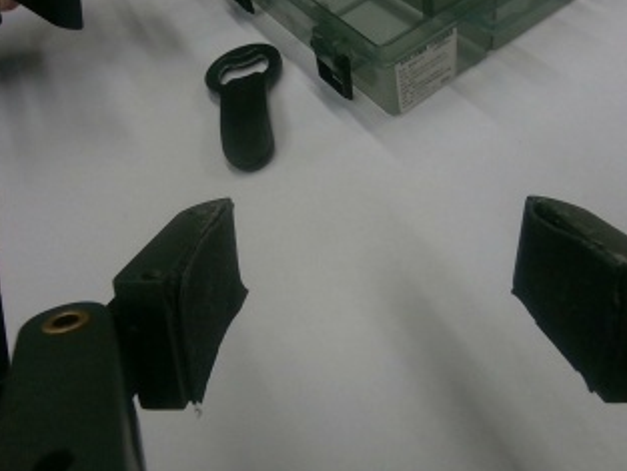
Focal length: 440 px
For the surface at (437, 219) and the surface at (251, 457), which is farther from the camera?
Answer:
The surface at (437, 219) is more distant.
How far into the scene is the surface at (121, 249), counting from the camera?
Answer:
Estimated at 0.215 m.
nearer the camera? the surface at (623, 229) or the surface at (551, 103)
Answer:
The surface at (623, 229) sits closer.
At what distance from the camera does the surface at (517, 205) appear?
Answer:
0.169 m, roughly.
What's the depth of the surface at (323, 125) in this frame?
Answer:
I'd estimate 0.221 m.
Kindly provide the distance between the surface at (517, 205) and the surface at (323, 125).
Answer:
My estimate is 0.103 m.
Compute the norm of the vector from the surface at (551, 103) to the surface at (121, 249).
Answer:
Roughly 0.213 m in a straight line.
